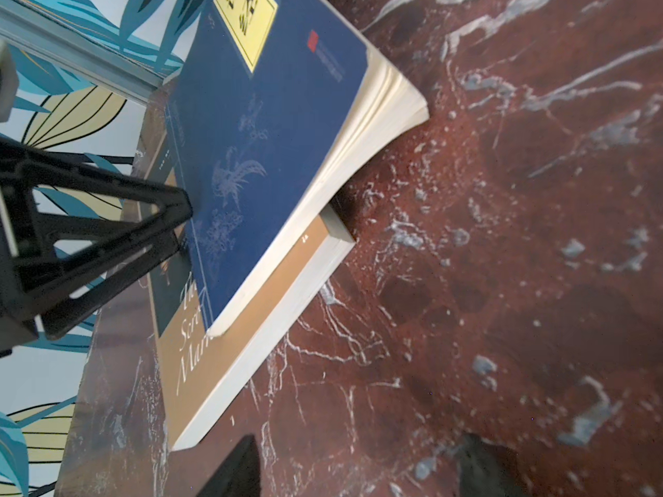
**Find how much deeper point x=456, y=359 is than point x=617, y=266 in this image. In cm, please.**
2.3

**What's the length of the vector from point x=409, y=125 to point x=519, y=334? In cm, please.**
7.3

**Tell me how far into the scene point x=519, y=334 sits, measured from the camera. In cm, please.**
9.2

